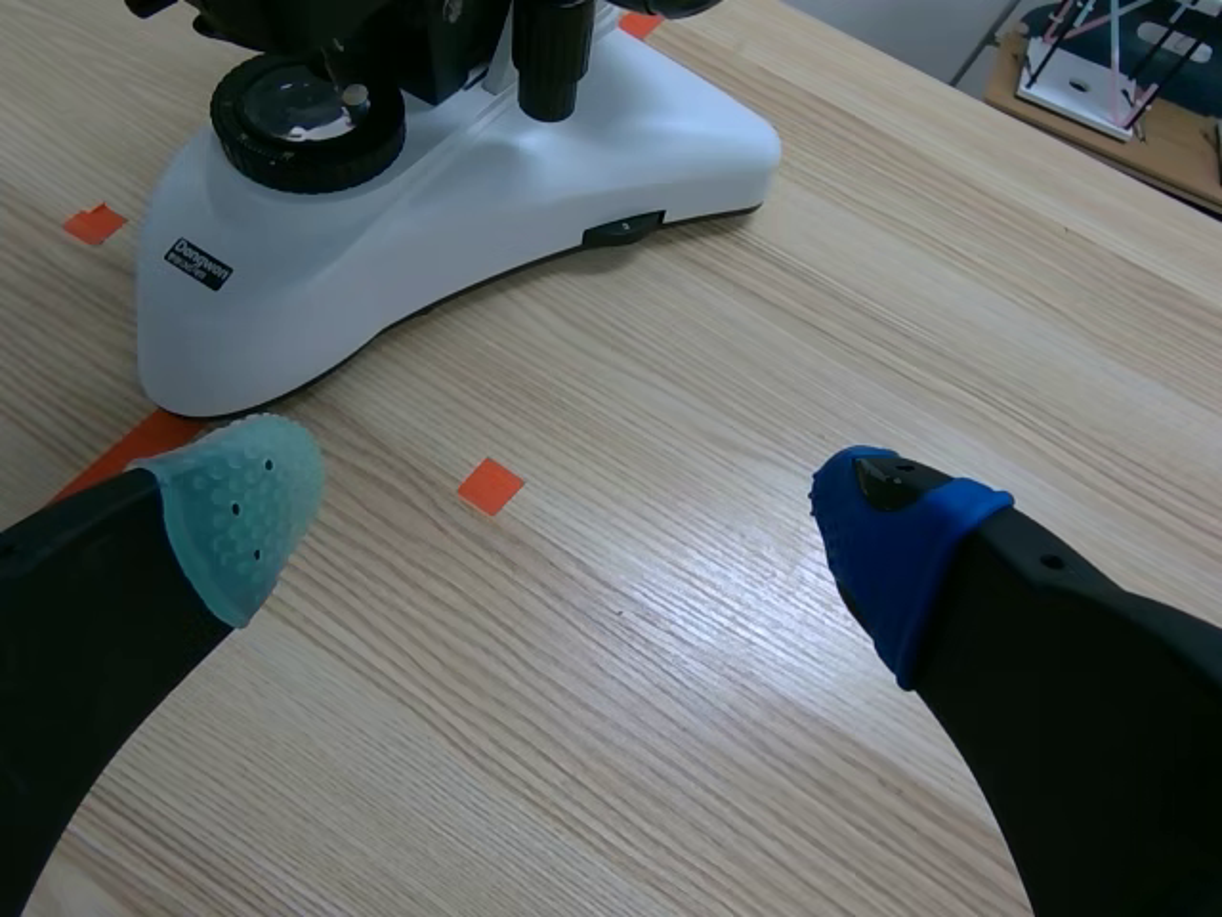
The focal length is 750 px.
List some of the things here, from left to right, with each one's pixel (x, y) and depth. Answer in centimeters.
- orange tape piece: [94, 226], 32.2 cm
- orange tape piece: [159, 432], 28.2 cm
- white microscope: [379, 163], 25.8 cm
- orange tape piece: [491, 486], 29.5 cm

